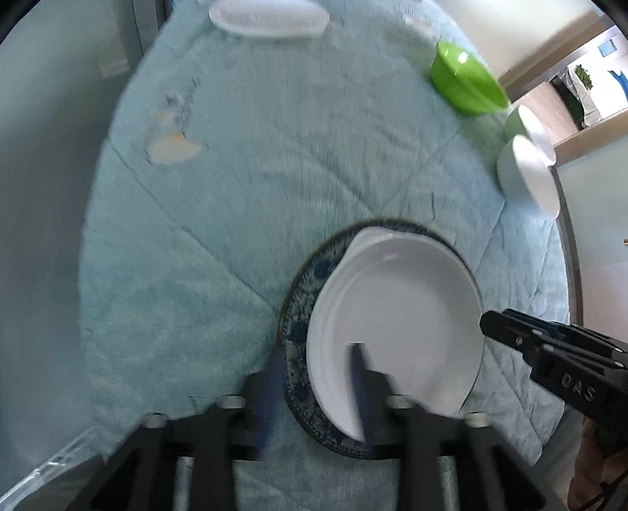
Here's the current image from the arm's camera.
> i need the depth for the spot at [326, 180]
0.196 m
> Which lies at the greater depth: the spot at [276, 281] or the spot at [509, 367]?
the spot at [509, 367]
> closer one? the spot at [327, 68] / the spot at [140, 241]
the spot at [140, 241]
